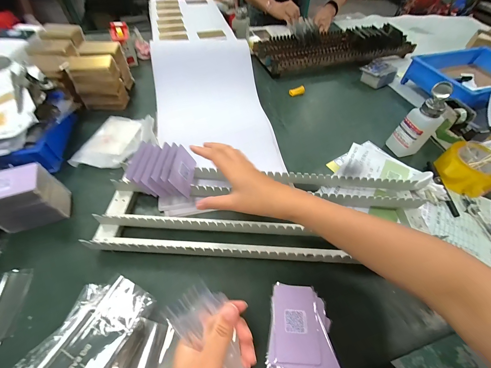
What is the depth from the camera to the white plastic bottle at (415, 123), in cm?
48.3
